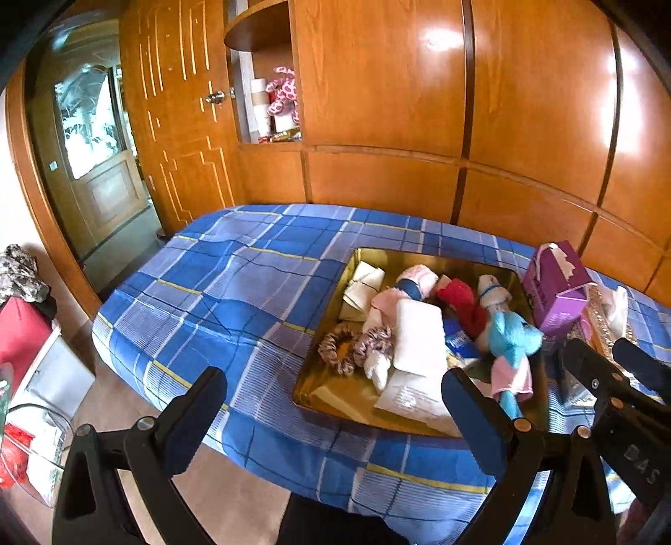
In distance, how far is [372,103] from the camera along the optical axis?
45.3 cm

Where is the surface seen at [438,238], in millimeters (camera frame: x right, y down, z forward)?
(229, -117, 518)

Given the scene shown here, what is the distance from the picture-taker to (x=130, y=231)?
2220mm

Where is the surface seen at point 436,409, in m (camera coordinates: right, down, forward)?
(0.109, 0.124, 0.236)

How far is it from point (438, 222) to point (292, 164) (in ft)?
1.345

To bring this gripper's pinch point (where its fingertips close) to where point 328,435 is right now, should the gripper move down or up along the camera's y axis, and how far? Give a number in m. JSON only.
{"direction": "down", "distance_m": 0.120}

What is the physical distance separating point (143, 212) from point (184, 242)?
9.853 feet

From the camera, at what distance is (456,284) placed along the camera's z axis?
0.354 metres

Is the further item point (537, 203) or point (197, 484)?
point (197, 484)

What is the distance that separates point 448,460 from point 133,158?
376.2 cm

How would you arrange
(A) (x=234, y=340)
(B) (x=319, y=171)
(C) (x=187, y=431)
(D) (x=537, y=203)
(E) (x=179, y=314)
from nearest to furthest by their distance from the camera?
(C) (x=187, y=431), (A) (x=234, y=340), (E) (x=179, y=314), (D) (x=537, y=203), (B) (x=319, y=171)

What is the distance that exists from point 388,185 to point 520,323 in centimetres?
45.5

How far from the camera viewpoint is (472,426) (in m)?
0.074

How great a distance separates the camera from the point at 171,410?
69 mm

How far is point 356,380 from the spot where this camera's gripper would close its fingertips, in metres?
0.182

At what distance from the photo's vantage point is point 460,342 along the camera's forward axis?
0.966 feet

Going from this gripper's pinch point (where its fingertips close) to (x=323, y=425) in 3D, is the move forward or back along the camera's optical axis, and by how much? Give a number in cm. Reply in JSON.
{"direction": "forward", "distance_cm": 12.5}

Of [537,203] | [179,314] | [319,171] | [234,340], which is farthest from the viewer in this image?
[319,171]

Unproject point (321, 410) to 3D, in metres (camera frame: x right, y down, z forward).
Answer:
(-0.013, 0.133, 0.271)

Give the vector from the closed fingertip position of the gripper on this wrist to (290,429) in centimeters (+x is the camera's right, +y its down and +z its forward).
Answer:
(-4.8, 11.7, 12.5)

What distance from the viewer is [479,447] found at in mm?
66

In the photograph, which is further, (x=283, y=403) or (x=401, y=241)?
(x=401, y=241)

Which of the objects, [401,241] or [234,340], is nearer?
[234,340]

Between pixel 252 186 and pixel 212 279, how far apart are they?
429 millimetres

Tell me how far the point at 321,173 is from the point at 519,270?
531 mm

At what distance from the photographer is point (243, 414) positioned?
269 mm

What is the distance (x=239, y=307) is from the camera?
395 mm
